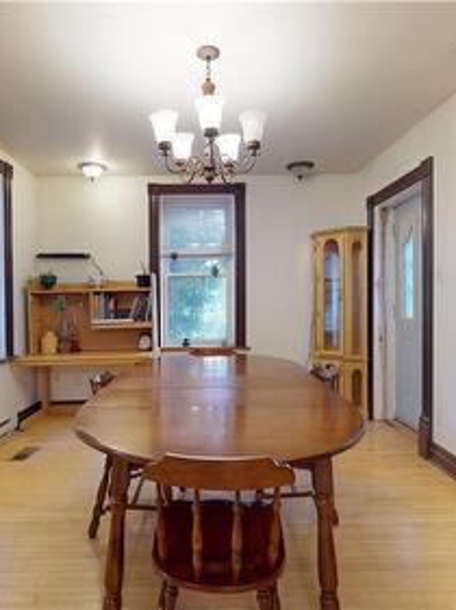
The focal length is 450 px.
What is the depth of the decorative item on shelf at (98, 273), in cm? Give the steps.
Edge pixels: (90, 257), (106, 282)
Actual span ~ 31.9 cm
Span in the image = sqrt((106 - 90)**2 + (282 - 257)**2) = 30 px
Depth = focal length * actual span / span in the image = 450 * 31.9 / 30 = 478.5 cm
